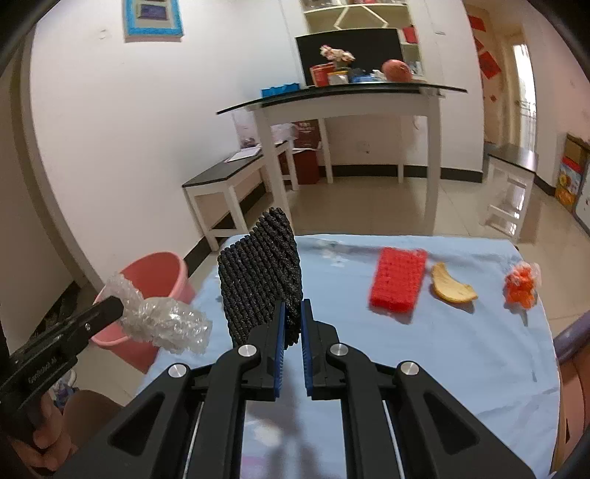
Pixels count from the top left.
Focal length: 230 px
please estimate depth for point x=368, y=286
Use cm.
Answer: Roughly 28.3 cm.
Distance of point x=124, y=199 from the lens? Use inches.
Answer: Roughly 30.5 in.
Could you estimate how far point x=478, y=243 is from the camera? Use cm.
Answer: Roughly 27.0 cm.
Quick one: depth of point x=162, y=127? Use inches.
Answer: Roughly 35.4 in.
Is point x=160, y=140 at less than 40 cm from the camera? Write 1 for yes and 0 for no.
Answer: 0
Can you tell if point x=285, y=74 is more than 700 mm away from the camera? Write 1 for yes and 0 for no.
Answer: 1
